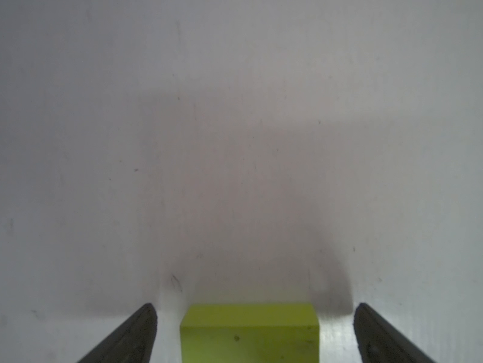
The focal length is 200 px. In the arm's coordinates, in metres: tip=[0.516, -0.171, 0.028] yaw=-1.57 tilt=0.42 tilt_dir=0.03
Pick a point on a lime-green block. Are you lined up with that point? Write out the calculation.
Lime-green block: pixel (249, 333)
Where the gripper would land: (244, 307)
Gap right in the picture ≈ 0.002 m
Gap up in the picture ≈ -0.004 m
Picture right, in the arm's axes = (cos(yaw), sin(yaw)) = (cos(-1.57), sin(-1.57)) = (0.001, -1.000)
Picture up, in the arm's axes = (-sin(yaw), cos(yaw)) = (1.000, 0.001)
Move = gap right × picture right + gap up × picture up = 0.002 × (0.001, -1.000) + (-0.004) × (1.000, 0.001) = (-0.004, -0.002) m
New position = tip + move = (0.516, -0.171) + (-0.004, -0.002) = (0.512, -0.173) m
Length of the move = √((-0.004)² + (-0.002)²) = 0.004 m
Lined up (within 0.02 m)? 0.004 < 0.02, so yes
